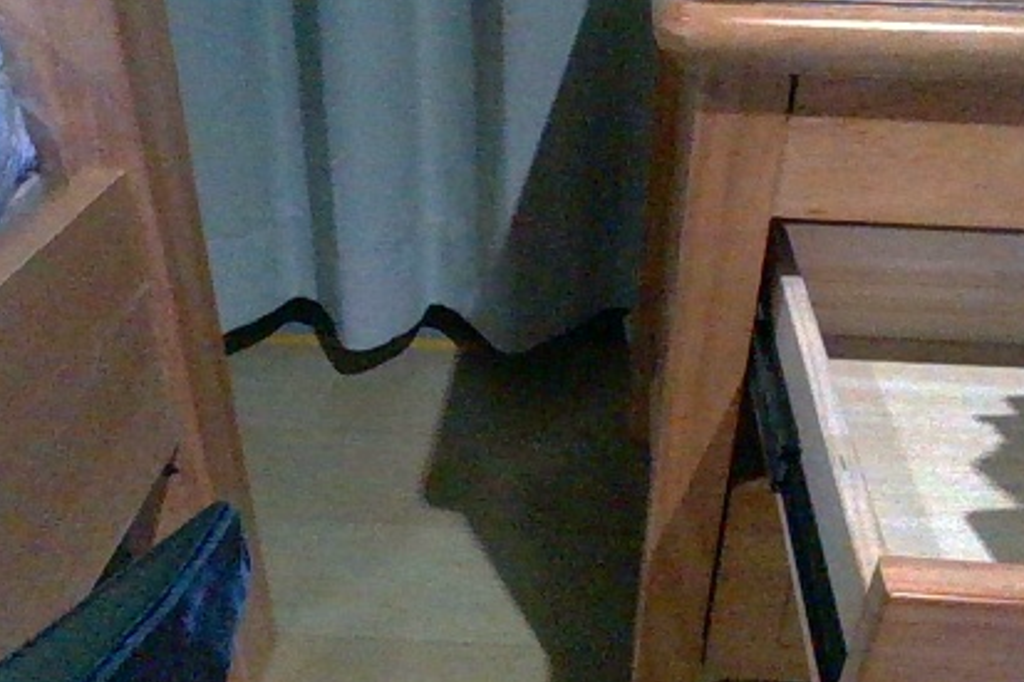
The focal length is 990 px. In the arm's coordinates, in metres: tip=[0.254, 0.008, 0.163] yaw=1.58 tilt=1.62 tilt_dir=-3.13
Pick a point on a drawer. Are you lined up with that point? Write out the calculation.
Drawer: pixel (983, 385)
Going straight down, the gripper lands: below the picture
Error right in the picture ≈ 0.189 m
Error up in the picture ≈ 0.298 m
Picture right, in the arm's axes = (cos(yaw), sin(yaw)) = (cos(1.58), sin(1.58)) = (-0.009, 1.000)
Picture up, in the arm's axes = (-sin(yaw), cos(yaw)) = (-1.000, -0.009)
Move = error right * picture right + error up * picture up = 0.189 * (-0.009, 1.000) + 0.298 * (-1.000, -0.009) = (-0.300, 0.186) m
Target = tip + move = (0.254, 0.008) + (-0.300, 0.186) = (-0.046, 0.194) m
Length of the move = sqrt((-0.300)^2 + 0.186^2) = 0.353 m
Lined up (within 0.02 m)? 0.353 >= 0.02, so no
